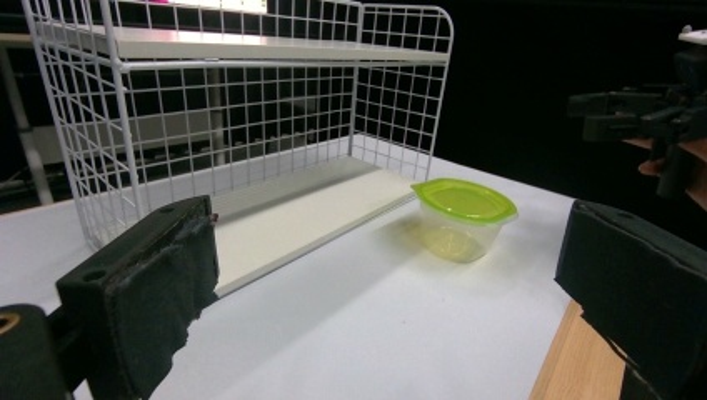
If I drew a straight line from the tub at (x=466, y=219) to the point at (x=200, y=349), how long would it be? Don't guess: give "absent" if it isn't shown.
0.254 m
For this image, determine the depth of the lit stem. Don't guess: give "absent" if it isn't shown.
absent
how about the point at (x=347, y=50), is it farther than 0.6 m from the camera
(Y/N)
N
